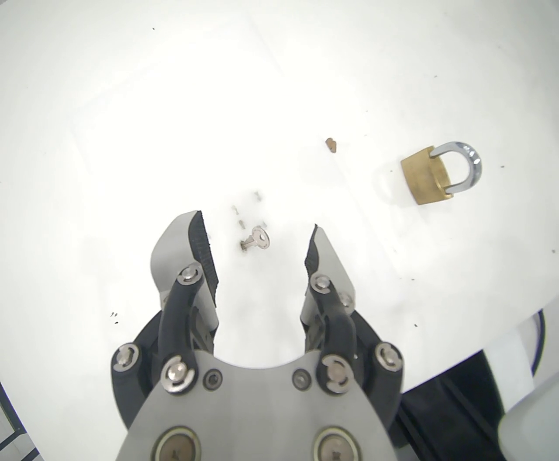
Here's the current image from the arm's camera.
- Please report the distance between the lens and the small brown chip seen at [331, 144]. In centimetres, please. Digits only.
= 19.0
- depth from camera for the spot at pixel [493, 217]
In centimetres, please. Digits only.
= 19.1
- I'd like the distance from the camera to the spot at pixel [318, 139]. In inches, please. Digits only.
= 7.5
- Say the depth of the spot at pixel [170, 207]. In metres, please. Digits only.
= 0.190
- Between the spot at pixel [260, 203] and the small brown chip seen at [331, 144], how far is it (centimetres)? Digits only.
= 8.5
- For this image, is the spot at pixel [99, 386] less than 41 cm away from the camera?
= Yes.
